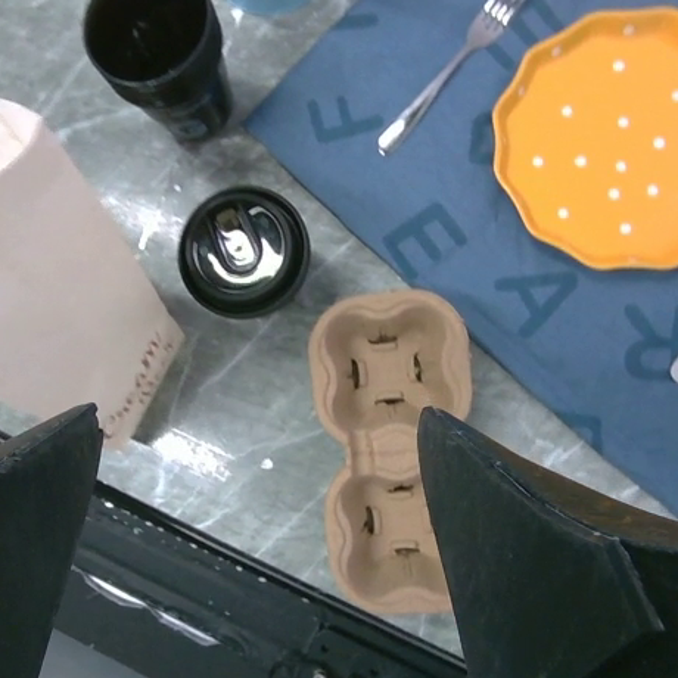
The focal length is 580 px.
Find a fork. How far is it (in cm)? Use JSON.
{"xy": [442, 81], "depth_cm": 45.8}
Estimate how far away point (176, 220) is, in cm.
49.5
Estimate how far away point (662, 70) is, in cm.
42.9
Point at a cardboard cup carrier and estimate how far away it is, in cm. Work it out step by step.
Location: (391, 444)
Edges: (384, 293), (407, 613)
Apparent size = √((407 - 384)² + (613 - 293)²) = 321 px
Actual size ≈ 21.4 cm
Distance = focal length · actual size / apparent size = 580 · 21.4 / 321 = 38.7 cm
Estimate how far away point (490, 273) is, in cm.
44.8
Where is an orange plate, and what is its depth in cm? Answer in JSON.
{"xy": [619, 133], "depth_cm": 43.2}
